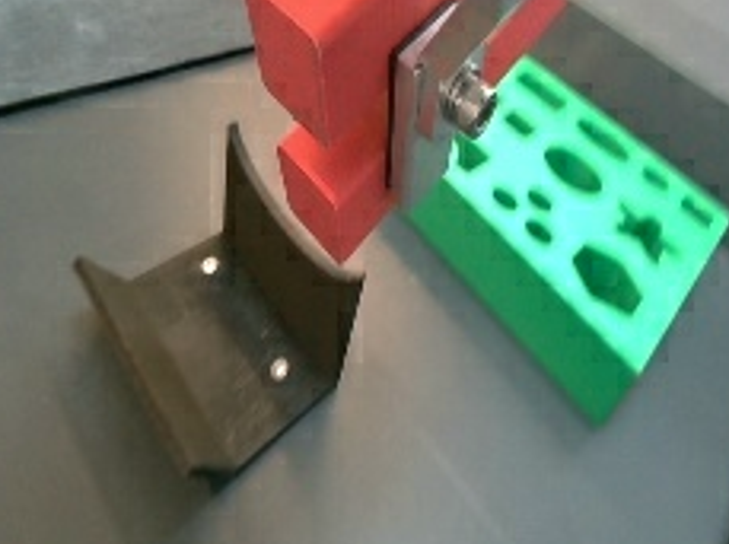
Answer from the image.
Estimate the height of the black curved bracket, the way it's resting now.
6.0cm
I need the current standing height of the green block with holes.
5.0cm
